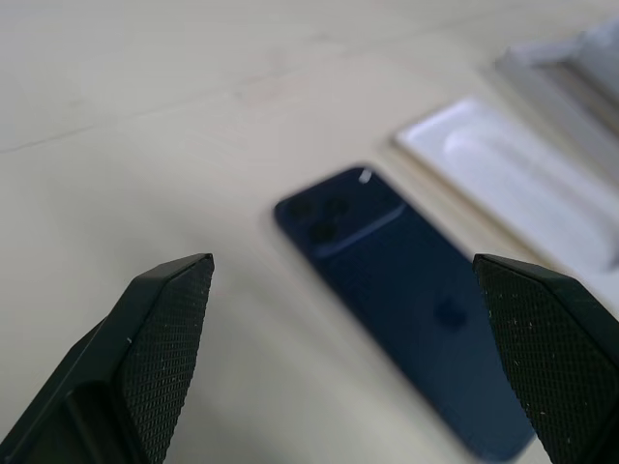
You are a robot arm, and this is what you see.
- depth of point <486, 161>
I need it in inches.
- Approximately 10.1 in.
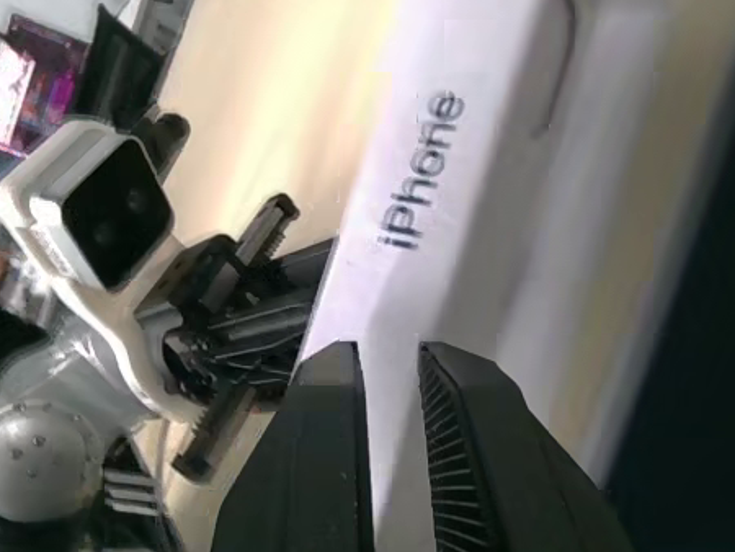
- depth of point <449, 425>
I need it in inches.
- Approximately 3.0 in.
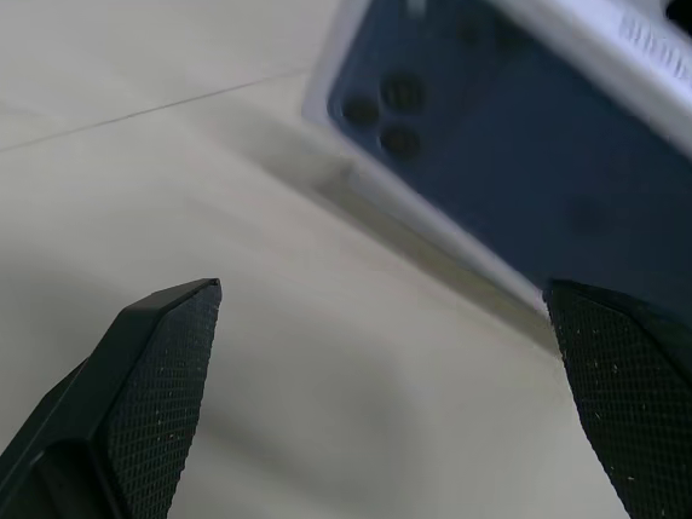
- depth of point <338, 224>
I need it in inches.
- Approximately 9.6 in.
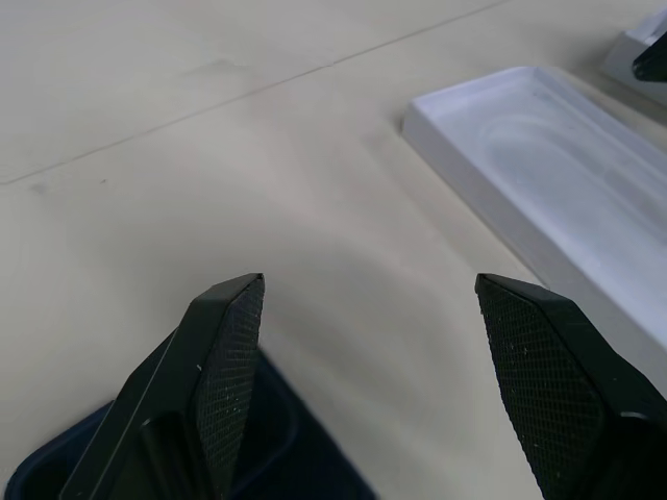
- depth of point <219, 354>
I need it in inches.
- Approximately 2.7 in.
